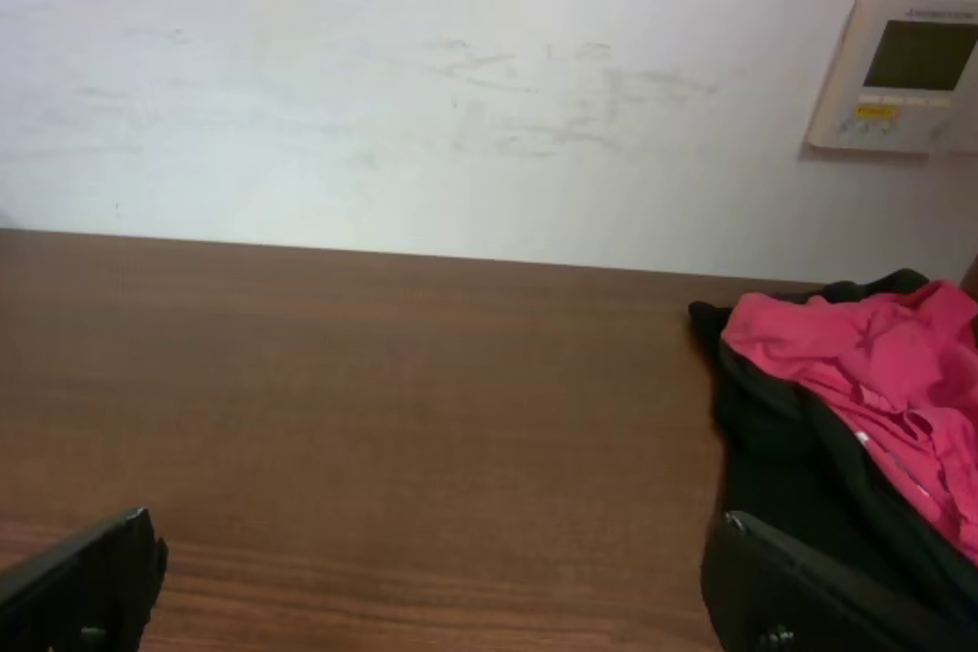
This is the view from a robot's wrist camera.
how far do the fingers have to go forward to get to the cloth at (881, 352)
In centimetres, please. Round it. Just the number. 27
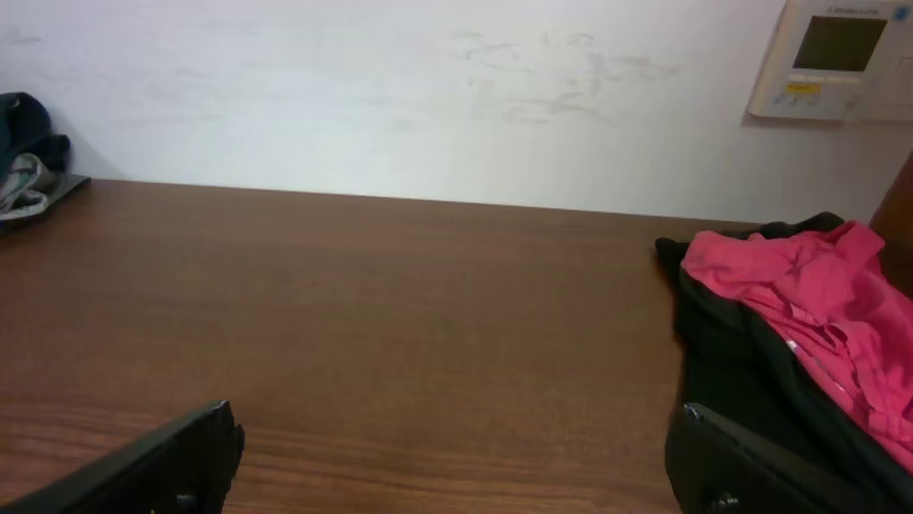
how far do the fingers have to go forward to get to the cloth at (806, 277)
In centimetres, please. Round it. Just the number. 27
